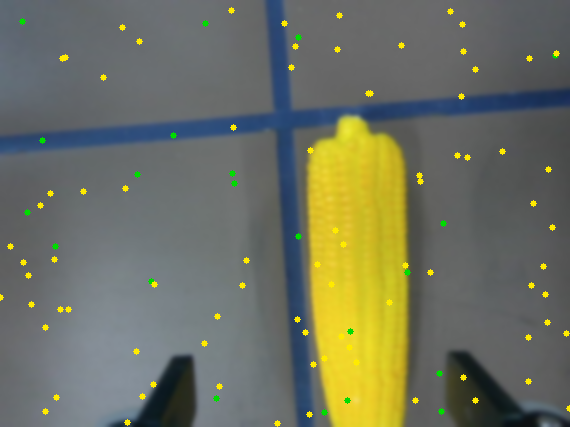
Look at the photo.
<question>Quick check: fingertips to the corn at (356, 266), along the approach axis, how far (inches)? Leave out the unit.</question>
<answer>1.3</answer>
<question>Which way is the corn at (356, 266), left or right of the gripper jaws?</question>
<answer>right</answer>
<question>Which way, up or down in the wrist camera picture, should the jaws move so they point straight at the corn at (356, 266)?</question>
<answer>up</answer>
